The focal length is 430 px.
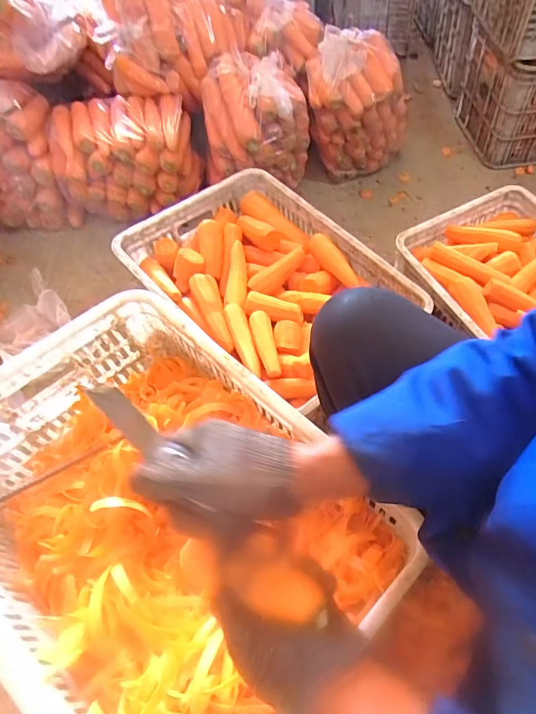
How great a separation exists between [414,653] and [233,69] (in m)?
1.35

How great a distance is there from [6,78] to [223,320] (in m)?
0.96

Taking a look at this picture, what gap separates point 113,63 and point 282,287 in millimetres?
783

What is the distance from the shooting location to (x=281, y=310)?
81.6 cm

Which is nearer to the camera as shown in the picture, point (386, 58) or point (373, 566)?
point (373, 566)

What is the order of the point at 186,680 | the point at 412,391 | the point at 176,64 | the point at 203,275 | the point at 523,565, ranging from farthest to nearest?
1. the point at 176,64
2. the point at 203,275
3. the point at 186,680
4. the point at 412,391
5. the point at 523,565

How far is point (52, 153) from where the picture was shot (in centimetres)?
131.7

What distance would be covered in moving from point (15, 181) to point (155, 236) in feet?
1.84

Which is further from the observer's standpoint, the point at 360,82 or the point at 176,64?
the point at 176,64

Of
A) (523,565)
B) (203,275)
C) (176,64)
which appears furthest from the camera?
(176,64)

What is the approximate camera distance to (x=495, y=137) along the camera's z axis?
1333mm

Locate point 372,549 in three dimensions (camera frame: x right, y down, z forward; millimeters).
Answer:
(143, 259, 527)

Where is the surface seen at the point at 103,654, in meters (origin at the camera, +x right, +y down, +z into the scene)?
(-0.186, 0.362, 0.527)

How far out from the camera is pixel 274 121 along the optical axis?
1.21 meters

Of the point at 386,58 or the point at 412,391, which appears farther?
the point at 386,58

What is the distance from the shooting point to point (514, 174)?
1367mm

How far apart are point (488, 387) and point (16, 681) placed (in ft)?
1.83

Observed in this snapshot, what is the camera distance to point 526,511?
24.1cm

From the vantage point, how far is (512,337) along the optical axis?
33.6 centimetres

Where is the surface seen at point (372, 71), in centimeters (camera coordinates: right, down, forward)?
(30.1, -72.7, 121.8)

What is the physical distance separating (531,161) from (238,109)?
0.93m

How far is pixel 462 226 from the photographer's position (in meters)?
0.86

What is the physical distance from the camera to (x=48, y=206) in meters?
1.37
